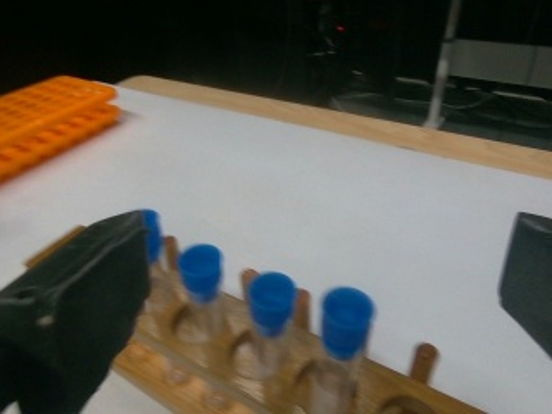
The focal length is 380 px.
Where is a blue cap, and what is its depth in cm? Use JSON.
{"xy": [345, 302], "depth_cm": 11.7}
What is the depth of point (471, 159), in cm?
42.8
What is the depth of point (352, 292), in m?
0.12
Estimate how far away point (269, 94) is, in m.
1.70
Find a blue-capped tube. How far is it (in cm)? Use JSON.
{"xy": [271, 288], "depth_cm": 12.7}
